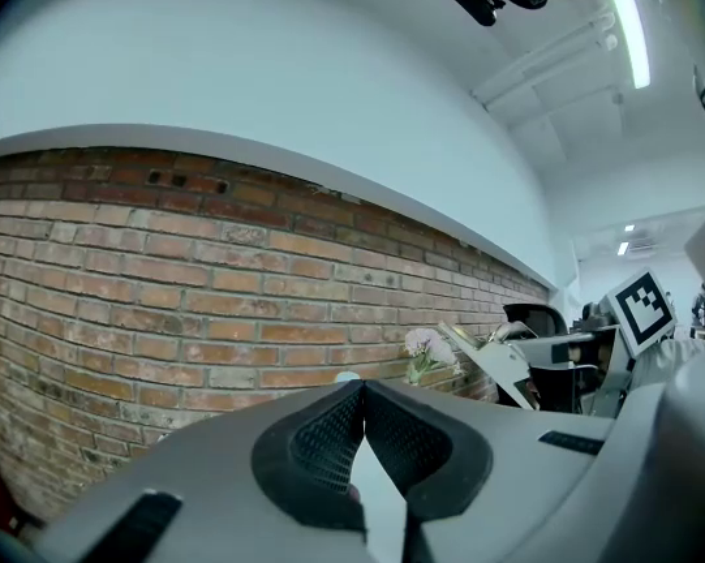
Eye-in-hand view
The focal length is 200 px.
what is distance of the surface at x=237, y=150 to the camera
36.5 cm
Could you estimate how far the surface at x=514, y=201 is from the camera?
101.3 cm
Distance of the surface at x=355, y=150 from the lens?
45.2 cm
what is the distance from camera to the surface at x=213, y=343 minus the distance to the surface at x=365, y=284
-20.1 cm
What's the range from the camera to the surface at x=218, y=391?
37.1 cm
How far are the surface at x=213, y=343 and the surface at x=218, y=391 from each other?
11.5 cm
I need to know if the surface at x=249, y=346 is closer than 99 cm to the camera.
Yes
